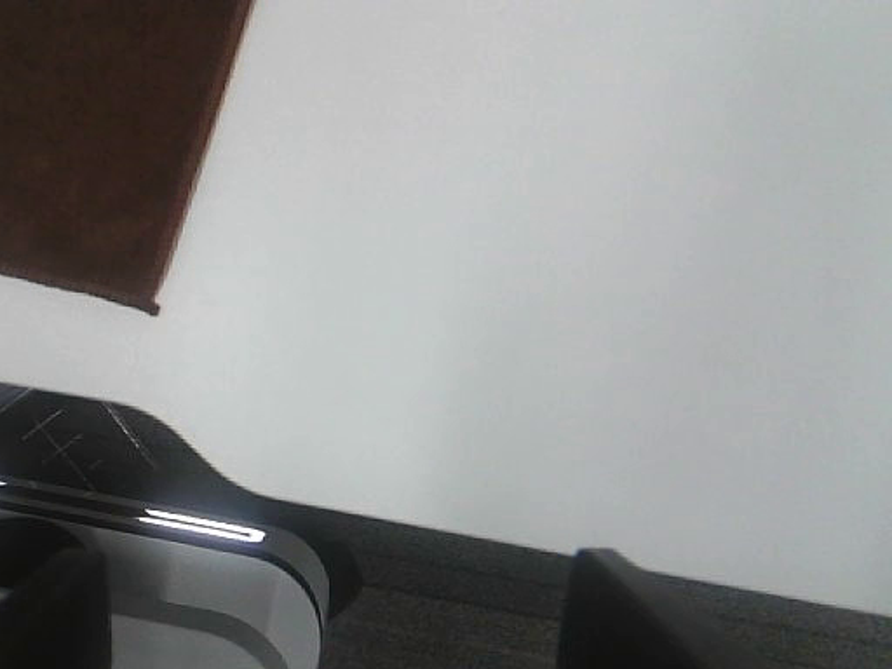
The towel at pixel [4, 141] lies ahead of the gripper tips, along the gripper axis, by 24.1 cm.
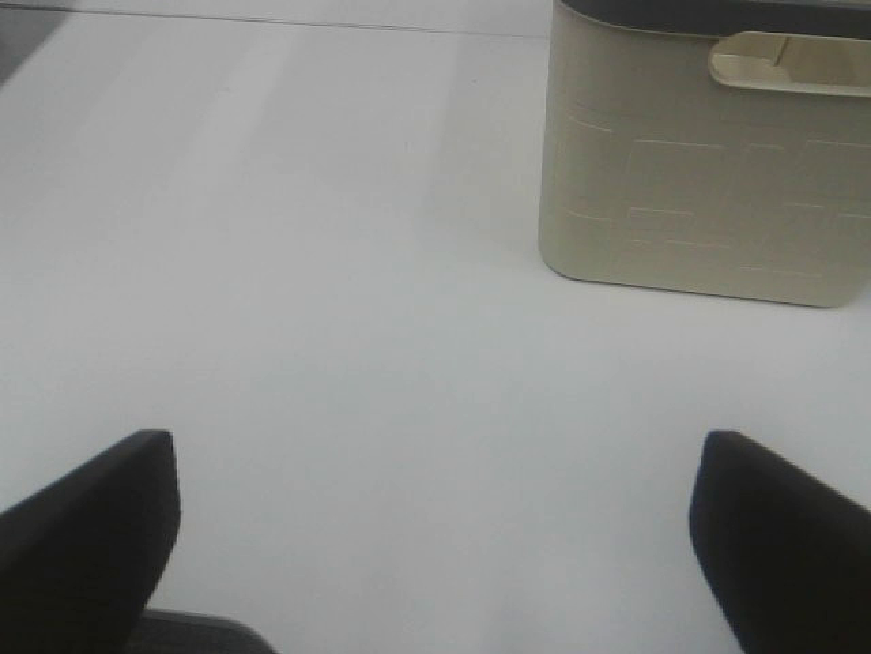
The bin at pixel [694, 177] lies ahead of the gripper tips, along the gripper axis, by 27.3 cm.
